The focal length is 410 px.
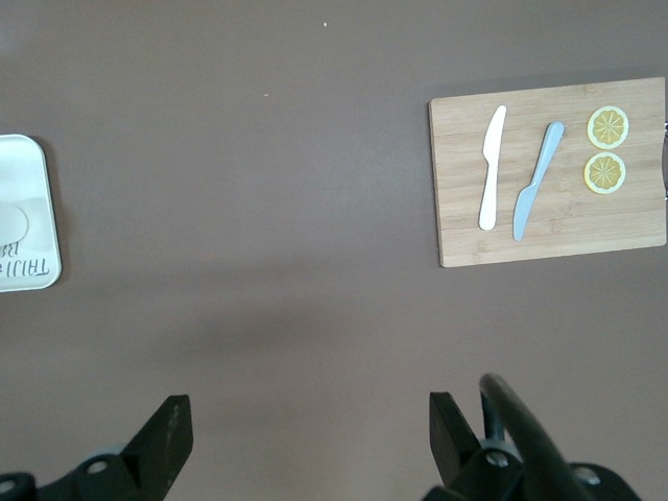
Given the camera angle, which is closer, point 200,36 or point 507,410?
point 507,410

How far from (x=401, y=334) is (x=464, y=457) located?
1.648 ft

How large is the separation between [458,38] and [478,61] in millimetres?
42

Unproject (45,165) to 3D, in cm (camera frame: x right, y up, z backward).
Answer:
(-41.6, 12.4, -57.2)

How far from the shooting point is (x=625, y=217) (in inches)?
23.00

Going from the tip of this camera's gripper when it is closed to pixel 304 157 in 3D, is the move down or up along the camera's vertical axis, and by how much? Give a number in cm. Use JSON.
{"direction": "up", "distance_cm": 19.6}

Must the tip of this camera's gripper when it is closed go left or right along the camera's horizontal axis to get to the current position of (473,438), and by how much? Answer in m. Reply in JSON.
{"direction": "right", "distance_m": 0.050}

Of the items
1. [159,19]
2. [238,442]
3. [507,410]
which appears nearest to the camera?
[507,410]

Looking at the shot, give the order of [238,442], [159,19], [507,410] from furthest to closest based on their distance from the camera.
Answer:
[238,442] → [159,19] → [507,410]

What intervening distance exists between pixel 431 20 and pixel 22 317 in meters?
0.736

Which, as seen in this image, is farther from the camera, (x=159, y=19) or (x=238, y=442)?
(x=238, y=442)

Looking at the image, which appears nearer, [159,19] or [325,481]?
[159,19]

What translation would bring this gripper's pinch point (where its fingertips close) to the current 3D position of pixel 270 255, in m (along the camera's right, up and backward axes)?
(-0.085, 0.055, -0.428)

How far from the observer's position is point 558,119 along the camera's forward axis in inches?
22.28

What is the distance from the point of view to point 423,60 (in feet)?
1.855

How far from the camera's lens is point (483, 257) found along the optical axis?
0.588 m

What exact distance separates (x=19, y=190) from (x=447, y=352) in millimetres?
669

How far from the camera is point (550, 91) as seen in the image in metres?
0.562

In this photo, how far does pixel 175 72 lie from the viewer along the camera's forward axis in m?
0.564

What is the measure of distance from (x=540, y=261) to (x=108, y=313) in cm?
64.8

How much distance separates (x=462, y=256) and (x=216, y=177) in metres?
0.374

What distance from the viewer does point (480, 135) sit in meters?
0.564

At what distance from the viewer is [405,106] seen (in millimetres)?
572

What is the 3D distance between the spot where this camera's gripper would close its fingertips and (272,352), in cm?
46.1

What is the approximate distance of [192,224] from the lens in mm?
586

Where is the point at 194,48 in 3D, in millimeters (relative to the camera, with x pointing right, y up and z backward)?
(-198, 285, -561)

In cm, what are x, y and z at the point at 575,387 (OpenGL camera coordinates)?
(36.9, -20.9, -61.8)
